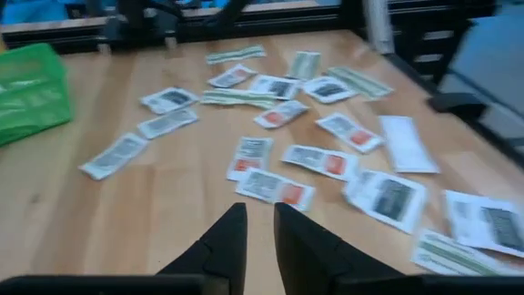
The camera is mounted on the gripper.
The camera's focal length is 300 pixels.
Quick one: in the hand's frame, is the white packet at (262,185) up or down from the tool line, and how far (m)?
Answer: Down by 0.046 metres
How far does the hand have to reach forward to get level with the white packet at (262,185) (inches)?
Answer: 5.4 inches
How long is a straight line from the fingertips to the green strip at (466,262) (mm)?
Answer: 173 millimetres
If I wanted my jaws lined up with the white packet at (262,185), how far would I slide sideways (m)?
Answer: Right by 0.013 metres
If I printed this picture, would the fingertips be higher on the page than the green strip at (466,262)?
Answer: Yes
